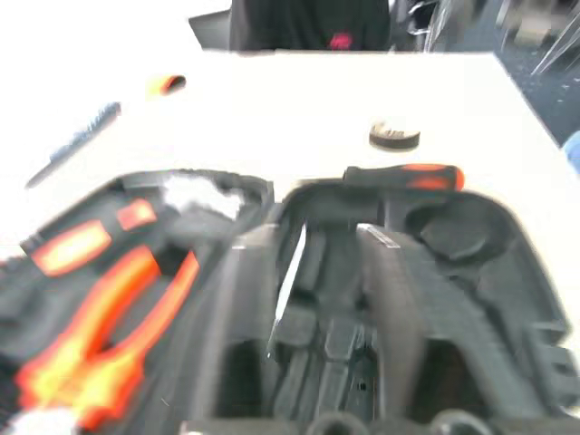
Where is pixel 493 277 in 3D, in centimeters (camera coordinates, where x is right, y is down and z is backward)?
(10.0, 2.9, -17.5)

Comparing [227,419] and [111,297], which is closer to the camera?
[227,419]

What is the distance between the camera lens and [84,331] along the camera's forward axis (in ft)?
0.533

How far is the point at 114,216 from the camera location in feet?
0.790

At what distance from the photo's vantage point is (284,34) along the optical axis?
806 mm

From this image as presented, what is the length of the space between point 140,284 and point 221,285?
14.4cm

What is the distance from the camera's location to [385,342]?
7.2cm

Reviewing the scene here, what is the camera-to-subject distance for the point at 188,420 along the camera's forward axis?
2.02 inches

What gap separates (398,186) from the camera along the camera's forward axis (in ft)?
0.786

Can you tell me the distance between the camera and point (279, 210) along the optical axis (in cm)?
22.6

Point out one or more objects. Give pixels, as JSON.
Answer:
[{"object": "thin metal shaft", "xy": [285, 281]}]

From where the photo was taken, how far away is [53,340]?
6.35 inches

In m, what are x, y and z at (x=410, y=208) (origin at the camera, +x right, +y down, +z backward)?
(0.077, -0.007, -0.227)

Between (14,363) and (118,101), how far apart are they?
0.441 metres

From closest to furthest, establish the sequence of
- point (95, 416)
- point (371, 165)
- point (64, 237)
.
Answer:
point (95, 416), point (64, 237), point (371, 165)

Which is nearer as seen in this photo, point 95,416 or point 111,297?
point 95,416

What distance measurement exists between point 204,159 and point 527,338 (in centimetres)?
30.1

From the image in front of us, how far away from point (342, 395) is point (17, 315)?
15.9cm
